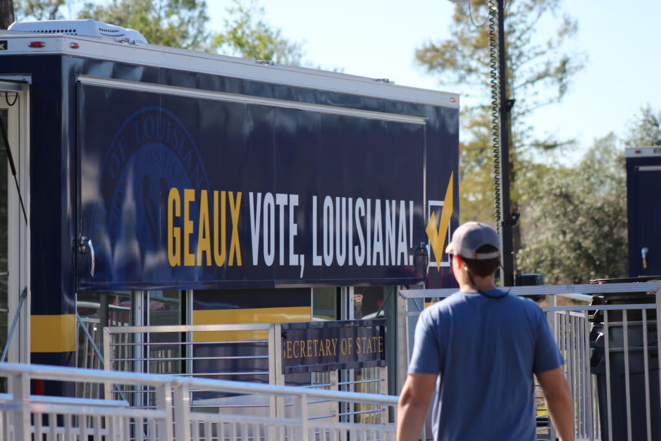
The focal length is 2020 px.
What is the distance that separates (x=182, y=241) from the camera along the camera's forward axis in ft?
48.3

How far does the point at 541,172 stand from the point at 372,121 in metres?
45.8

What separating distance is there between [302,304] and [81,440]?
27.5 ft

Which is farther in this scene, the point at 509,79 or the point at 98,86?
the point at 509,79

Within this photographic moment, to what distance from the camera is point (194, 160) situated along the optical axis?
15.0 m

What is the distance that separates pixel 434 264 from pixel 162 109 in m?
4.74

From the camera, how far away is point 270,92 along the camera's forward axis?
16234 millimetres

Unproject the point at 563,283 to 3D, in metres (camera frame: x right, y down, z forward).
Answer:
(7.02, 1.88, 60.69)

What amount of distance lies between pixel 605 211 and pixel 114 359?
4803 centimetres

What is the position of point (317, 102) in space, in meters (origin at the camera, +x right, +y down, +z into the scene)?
(-0.11, -0.99, 16.92)

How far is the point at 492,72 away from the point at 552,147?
35.7 metres

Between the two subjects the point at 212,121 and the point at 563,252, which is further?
the point at 563,252

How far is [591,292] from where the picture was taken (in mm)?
14281

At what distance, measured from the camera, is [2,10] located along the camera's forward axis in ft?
83.2

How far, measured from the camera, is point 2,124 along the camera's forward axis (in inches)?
528

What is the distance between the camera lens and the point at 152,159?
14.4 metres

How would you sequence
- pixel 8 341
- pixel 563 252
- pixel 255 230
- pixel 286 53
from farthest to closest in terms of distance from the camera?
pixel 286 53 > pixel 563 252 > pixel 255 230 > pixel 8 341

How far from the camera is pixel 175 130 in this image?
14.8 meters

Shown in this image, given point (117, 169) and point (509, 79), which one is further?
point (509, 79)

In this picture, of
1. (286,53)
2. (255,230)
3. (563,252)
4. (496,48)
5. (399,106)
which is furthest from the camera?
(286,53)

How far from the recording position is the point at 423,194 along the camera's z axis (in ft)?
61.6

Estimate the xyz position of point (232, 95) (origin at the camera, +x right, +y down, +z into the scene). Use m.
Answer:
(-0.77, -0.97, 15.68)

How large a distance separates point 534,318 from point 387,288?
10713 mm
